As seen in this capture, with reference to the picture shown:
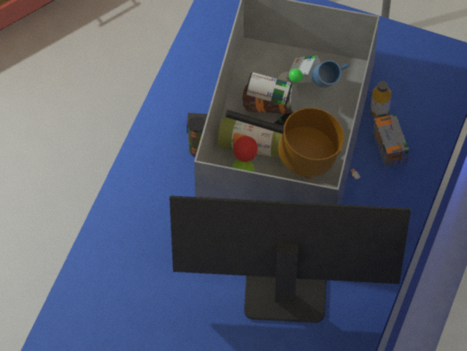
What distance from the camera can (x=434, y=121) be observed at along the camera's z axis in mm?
5564

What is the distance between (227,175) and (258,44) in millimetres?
607

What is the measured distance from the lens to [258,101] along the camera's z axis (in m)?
5.503

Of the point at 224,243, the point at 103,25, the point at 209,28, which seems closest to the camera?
the point at 224,243

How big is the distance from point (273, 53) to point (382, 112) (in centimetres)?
38.9

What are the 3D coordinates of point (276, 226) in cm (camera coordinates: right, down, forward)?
(11.0, 13.1, 495.0)

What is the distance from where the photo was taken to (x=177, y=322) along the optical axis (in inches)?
205.11

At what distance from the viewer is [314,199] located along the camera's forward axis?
5248 millimetres

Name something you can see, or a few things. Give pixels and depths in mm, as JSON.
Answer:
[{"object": "bottle", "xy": [381, 100], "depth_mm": 5491}, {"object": "box", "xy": [390, 141], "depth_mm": 5436}]

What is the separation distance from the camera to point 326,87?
217.34 inches

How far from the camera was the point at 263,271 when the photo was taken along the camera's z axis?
16.904 feet

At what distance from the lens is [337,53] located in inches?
223.54

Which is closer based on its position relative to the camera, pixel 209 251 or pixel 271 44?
pixel 209 251

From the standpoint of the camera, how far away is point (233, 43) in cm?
553.0

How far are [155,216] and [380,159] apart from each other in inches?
26.27

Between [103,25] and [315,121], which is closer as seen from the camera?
[315,121]

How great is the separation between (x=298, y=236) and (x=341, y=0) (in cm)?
206.3

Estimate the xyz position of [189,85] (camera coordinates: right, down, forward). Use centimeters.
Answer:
(-12.9, -26.2, 562.9)
